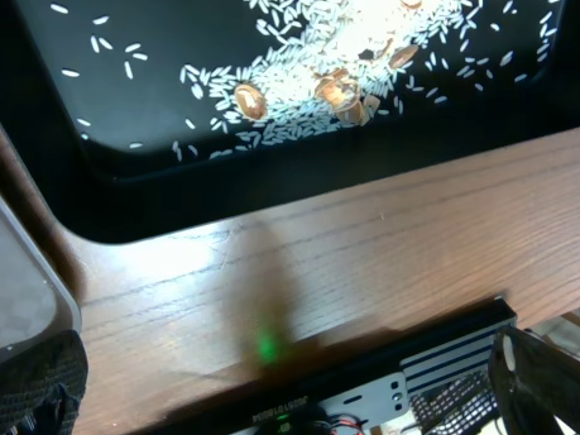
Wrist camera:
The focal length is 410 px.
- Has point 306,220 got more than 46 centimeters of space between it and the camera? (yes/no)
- no
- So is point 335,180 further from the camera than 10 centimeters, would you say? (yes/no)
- yes
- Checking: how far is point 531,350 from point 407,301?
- The distance is about 24.5 centimeters.
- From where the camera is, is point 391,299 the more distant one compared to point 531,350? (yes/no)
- yes
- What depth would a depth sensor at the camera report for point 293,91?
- The depth is 19.9 centimeters.
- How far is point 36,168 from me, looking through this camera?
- It's about 15.5 centimeters away.
